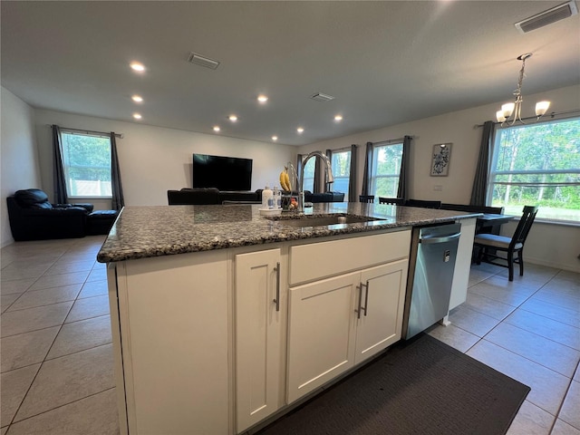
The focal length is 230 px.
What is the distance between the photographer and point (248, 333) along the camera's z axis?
87 cm

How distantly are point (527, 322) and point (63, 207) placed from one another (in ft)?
22.3

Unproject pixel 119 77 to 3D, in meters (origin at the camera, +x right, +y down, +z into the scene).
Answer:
(-2.32, -1.90, 3.13)

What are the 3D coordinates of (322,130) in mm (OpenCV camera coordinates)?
(826, -2222, 5914)

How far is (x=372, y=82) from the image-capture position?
314cm

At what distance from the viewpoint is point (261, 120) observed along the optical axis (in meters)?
5.14

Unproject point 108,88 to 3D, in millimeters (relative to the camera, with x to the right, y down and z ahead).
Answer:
(-2777, -1974, 3521)

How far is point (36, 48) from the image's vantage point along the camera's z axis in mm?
2496

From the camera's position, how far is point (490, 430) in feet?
3.47

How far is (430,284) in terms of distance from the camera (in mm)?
1581

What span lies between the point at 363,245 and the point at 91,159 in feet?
22.0

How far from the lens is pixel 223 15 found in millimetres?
1964

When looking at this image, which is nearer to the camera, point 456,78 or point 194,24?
point 194,24

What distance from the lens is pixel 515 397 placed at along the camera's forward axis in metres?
1.23

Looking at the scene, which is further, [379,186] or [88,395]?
[379,186]

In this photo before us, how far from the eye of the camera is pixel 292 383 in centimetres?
102

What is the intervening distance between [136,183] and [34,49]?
12.0 ft

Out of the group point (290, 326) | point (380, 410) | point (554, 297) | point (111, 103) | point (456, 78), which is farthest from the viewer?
point (111, 103)

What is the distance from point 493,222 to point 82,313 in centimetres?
434

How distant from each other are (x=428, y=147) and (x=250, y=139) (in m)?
4.86

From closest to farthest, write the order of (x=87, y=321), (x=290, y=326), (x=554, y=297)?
(x=290, y=326)
(x=87, y=321)
(x=554, y=297)

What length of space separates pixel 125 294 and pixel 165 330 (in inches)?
6.6
